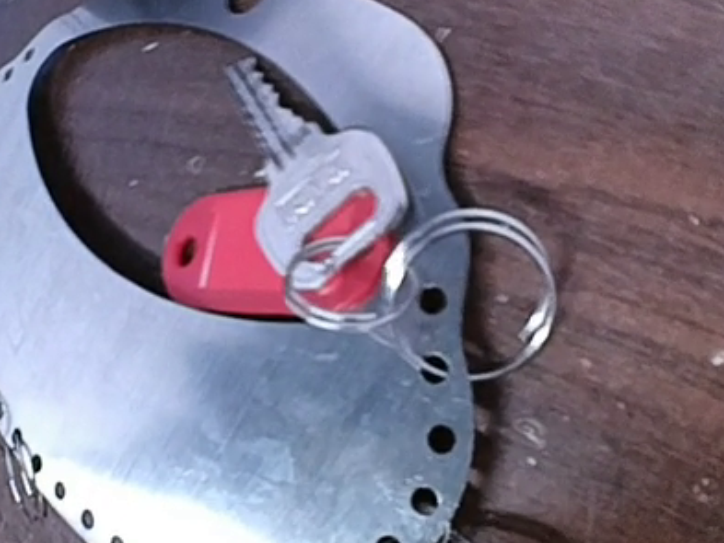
Prompt: What's the depth of the spot at (247, 334) in this frame? Round it.
Response: Somewhere near 10 centimeters.

Prompt: From where the camera sits, does the spot at (444, 11) lie nearer than the spot at (704, 23)?
Response: no

Prompt: What's the range from the camera to the spot at (518, 131)? Round it.
Response: Somewhere near 9 centimeters.

Prompt: Quick check: how far is the spot at (444, 11) from the spot at (247, 334)? Round it.
Response: Best guess: 6 centimeters.

Prompt: Need depth of the spot at (420, 133) from the camera. Round it.
Response: Estimated at 10 centimeters.

